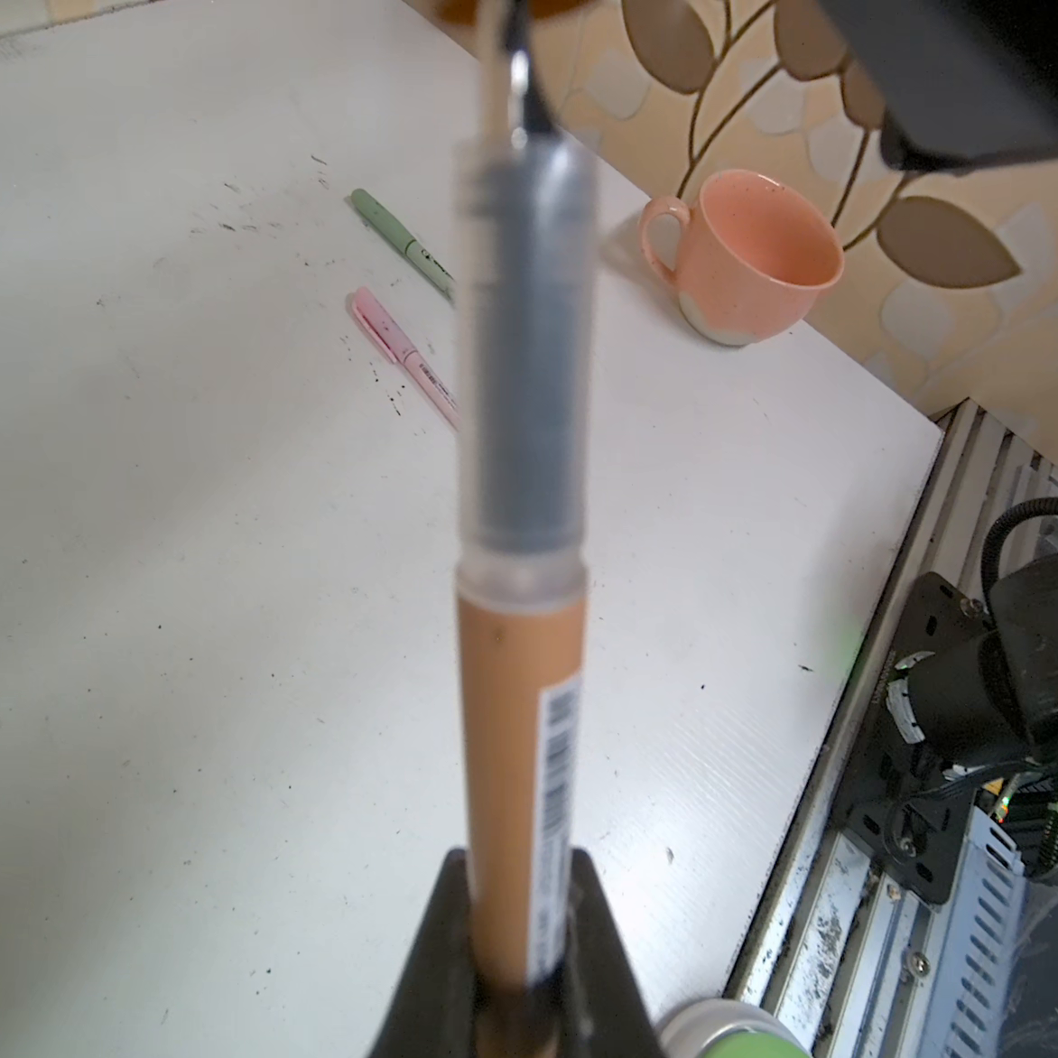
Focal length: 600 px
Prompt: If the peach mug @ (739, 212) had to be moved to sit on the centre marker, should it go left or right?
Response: left

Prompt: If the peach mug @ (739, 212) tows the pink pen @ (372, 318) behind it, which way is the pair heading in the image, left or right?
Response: right

